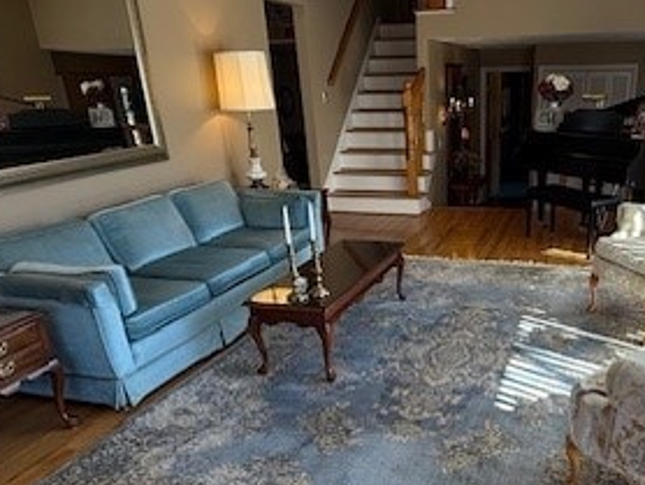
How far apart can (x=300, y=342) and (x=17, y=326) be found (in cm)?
138

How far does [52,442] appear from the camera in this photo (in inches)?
109

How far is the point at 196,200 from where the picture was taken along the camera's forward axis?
14.0 ft

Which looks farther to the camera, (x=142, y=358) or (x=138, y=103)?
(x=138, y=103)

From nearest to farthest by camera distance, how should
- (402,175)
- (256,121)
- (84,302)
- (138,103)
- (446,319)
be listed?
(84,302) < (446,319) < (138,103) < (256,121) < (402,175)

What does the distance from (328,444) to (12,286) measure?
1.52 metres

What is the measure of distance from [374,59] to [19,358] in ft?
20.4

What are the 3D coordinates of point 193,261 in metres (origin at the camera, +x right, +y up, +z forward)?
(-0.70, -0.15, 3.70)

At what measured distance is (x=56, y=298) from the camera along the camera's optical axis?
109 inches

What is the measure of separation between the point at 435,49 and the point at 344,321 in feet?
13.5

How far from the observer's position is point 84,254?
11.3 feet

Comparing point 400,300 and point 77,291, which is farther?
point 400,300

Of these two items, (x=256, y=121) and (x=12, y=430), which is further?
(x=256, y=121)

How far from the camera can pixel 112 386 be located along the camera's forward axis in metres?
2.89

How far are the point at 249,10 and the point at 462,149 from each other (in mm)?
3311

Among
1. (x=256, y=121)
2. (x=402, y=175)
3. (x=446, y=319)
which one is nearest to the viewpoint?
(x=446, y=319)

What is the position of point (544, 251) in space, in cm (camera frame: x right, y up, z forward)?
(193, -9, 480)

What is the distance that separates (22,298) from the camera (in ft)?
9.34

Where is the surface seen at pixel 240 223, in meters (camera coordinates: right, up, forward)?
(-0.52, 0.09, 4.50)

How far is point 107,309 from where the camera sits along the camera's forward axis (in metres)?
2.76

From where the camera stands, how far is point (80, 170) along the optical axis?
3.87m

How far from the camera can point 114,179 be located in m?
4.12

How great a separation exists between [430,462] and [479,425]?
0.33 meters
